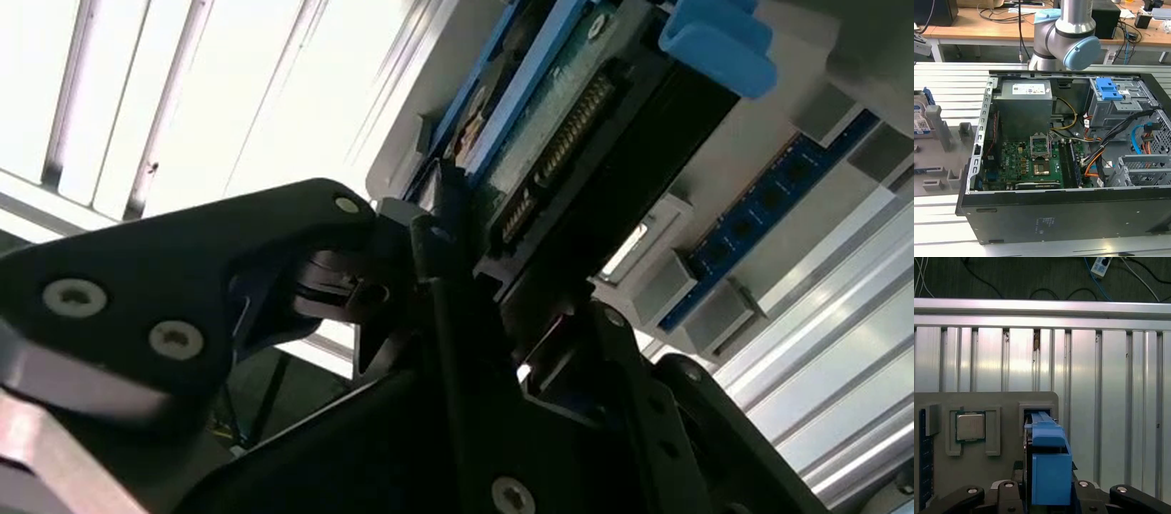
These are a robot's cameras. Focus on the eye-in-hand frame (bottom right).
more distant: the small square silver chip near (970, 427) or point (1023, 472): the small square silver chip near (970, 427)
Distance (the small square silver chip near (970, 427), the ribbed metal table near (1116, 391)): 0.19 metres
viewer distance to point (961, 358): 0.27 metres
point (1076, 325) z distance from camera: 0.28 metres
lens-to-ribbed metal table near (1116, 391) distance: 0.28 metres
